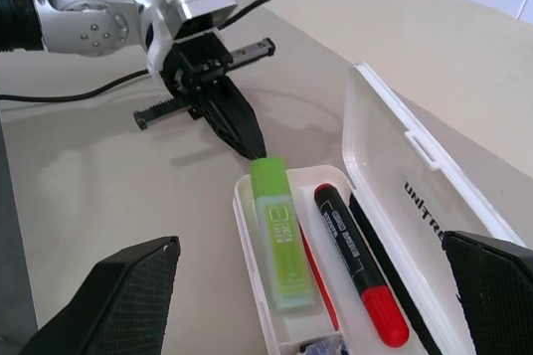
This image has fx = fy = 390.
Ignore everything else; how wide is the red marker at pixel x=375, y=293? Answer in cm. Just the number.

1.8

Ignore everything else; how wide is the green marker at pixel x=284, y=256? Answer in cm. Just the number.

2.5

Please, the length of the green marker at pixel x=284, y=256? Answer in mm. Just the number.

108

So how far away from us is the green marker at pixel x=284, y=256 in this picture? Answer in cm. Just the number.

24.8

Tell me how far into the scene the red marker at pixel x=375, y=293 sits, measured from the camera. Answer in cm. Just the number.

23.3

